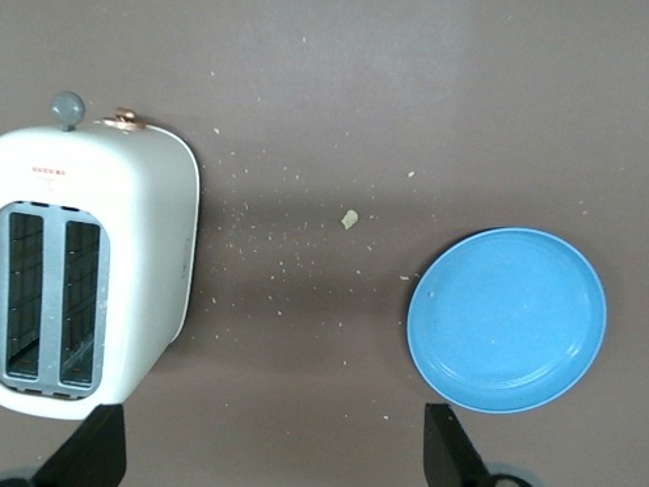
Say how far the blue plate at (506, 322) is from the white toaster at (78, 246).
It comes to 41 centimetres.

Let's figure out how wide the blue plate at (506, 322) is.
Best guess: 20 centimetres.

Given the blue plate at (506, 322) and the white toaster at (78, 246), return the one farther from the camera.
The more distant is the blue plate.

